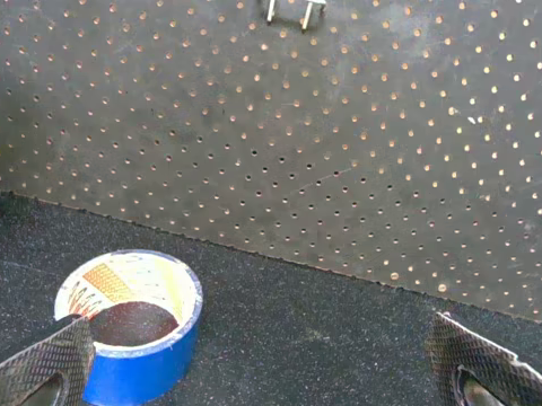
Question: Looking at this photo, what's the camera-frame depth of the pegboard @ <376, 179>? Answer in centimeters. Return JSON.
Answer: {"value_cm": 34.5}

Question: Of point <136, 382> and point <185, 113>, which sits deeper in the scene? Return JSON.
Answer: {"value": "point <185, 113>"}

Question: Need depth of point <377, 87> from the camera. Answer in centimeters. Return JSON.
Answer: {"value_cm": 31.3}

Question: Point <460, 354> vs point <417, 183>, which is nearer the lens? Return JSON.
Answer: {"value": "point <460, 354>"}

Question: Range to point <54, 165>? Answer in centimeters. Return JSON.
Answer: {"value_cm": 35.7}

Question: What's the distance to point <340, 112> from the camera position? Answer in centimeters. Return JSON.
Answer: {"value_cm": 32.3}

